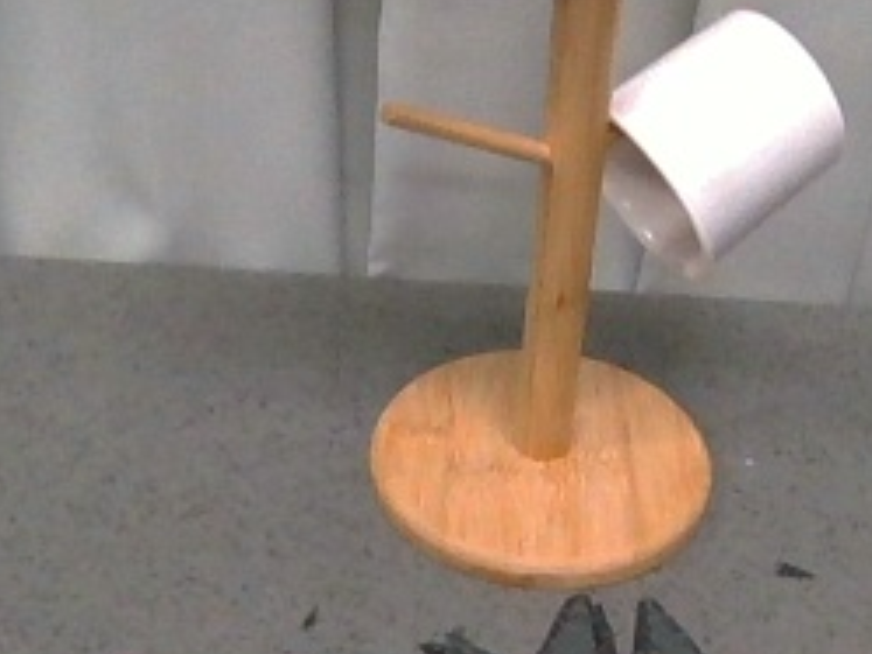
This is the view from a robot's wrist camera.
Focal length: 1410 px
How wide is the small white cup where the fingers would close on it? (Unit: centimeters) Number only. 8.8
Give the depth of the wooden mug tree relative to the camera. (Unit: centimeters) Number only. 53.2
